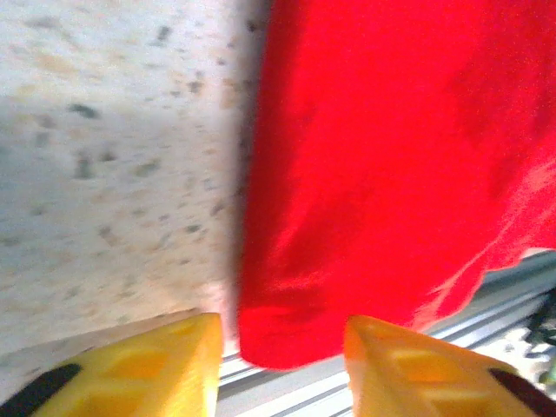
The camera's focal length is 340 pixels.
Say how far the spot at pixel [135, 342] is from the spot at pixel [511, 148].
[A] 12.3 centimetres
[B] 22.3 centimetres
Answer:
[A]
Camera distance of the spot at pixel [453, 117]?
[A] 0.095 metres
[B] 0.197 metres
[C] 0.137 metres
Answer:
[A]
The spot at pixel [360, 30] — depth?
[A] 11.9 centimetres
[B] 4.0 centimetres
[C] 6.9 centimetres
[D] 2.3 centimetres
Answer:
[C]
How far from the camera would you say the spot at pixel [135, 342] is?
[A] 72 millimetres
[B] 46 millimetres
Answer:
[A]
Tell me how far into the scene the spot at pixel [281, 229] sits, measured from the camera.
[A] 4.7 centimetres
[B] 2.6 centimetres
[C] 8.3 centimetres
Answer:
[C]
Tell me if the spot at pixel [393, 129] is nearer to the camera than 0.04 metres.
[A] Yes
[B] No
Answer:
[B]
